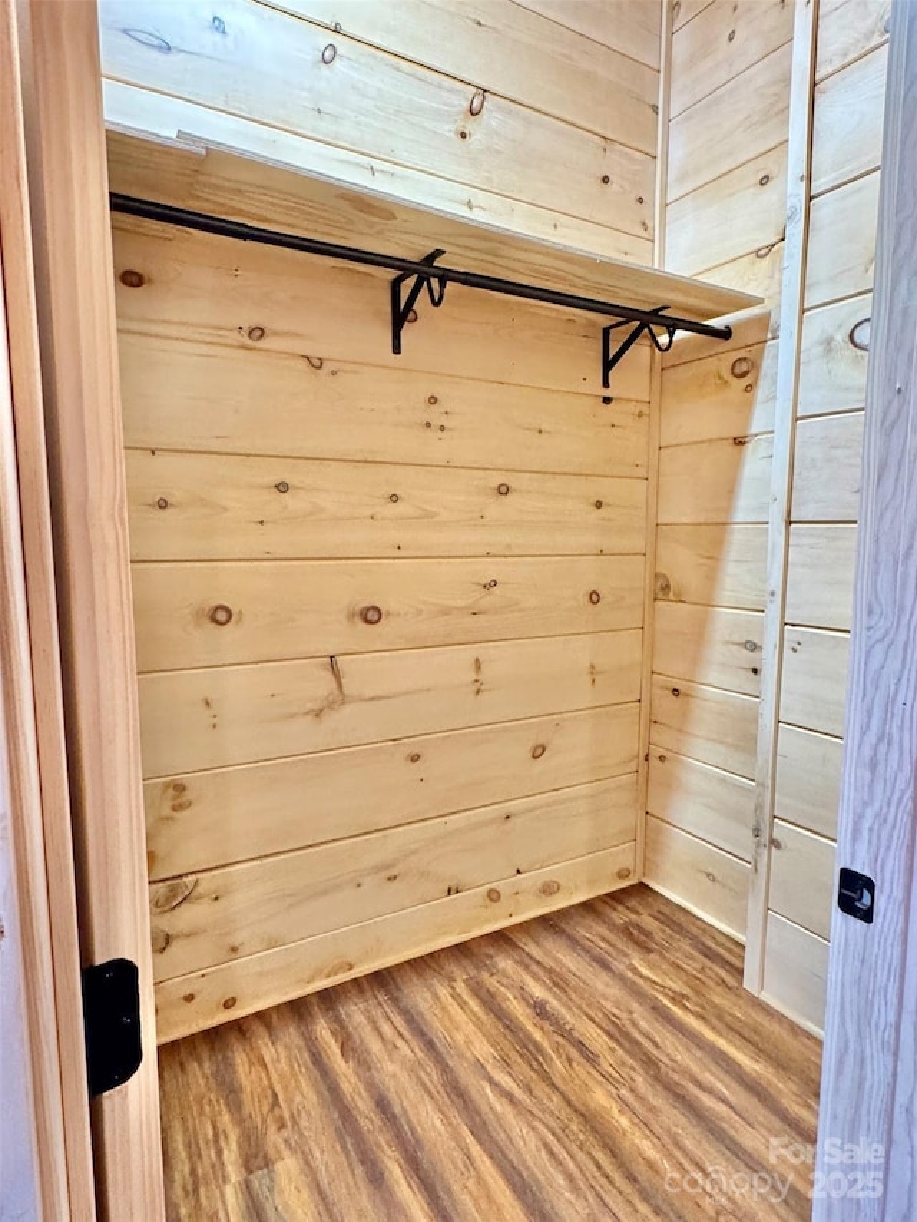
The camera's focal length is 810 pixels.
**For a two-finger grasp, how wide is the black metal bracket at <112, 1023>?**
approximately 0.04 meters

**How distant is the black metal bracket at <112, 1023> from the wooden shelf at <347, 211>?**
approximately 1.23 meters

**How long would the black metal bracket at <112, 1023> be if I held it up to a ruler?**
approximately 0.10 meters

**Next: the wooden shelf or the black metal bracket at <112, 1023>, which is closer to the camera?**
the black metal bracket

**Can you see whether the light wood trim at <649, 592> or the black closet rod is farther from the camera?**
the light wood trim

